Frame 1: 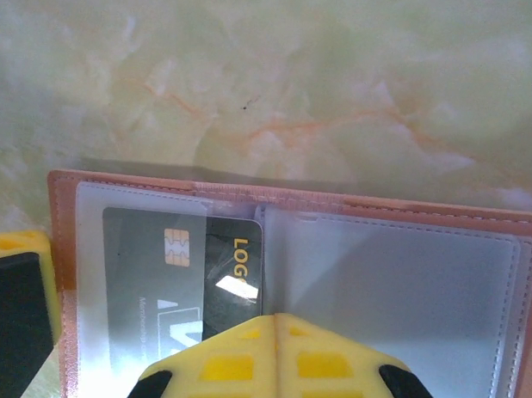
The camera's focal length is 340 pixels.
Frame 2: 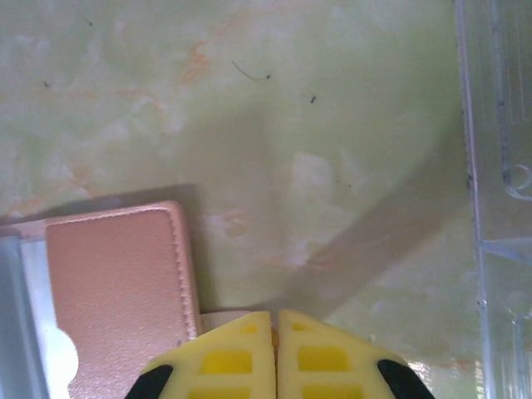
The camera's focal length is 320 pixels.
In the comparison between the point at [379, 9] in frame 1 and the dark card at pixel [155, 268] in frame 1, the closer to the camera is the point at [379, 9] in frame 1.
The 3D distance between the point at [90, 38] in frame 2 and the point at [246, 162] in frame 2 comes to 8 cm.
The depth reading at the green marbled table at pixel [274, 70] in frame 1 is 9 cm.
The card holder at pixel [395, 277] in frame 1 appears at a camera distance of 9 cm.
